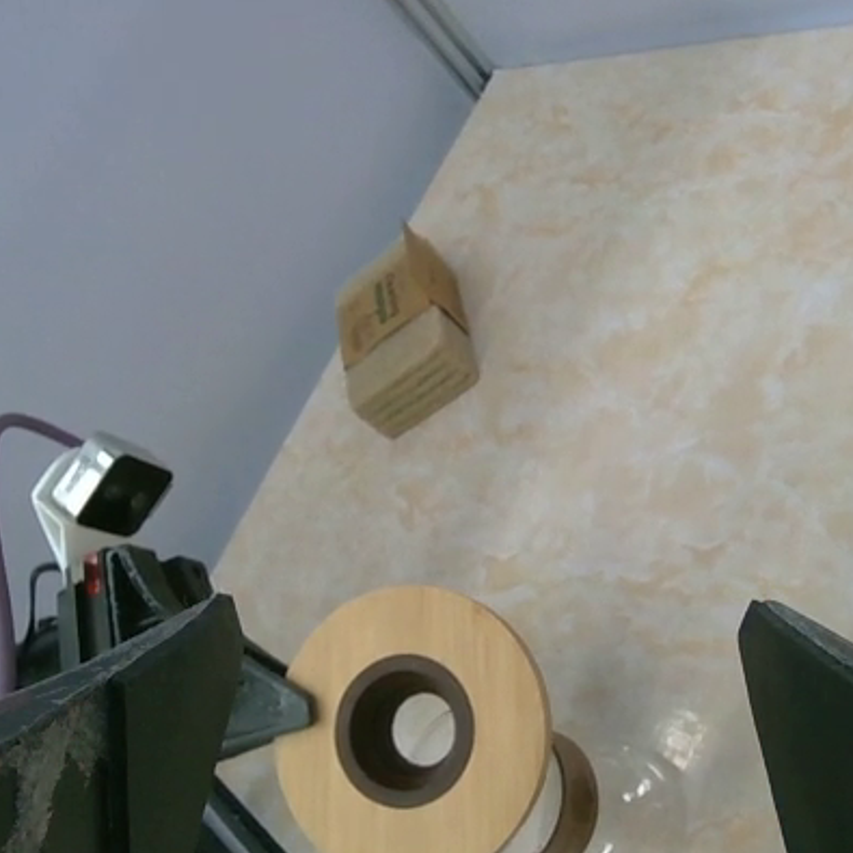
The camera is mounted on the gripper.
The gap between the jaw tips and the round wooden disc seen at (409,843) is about 22.0 cm.
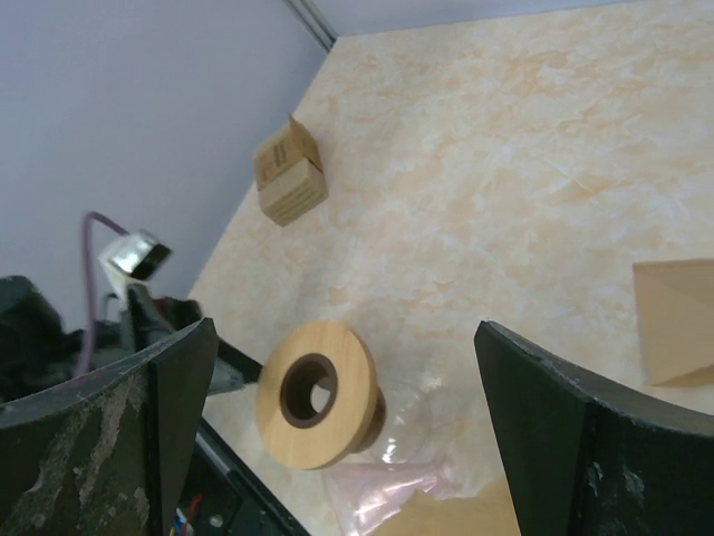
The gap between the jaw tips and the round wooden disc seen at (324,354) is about 22.1 cm.
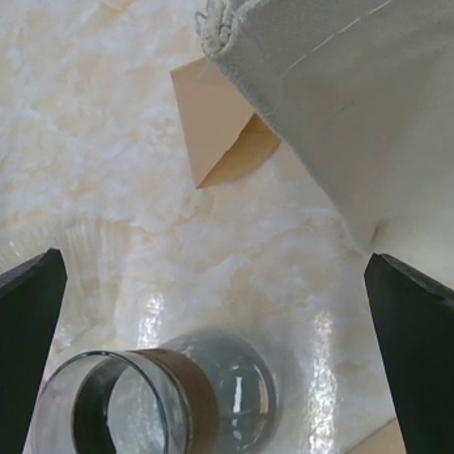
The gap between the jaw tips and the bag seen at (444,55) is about 8.6 cm.
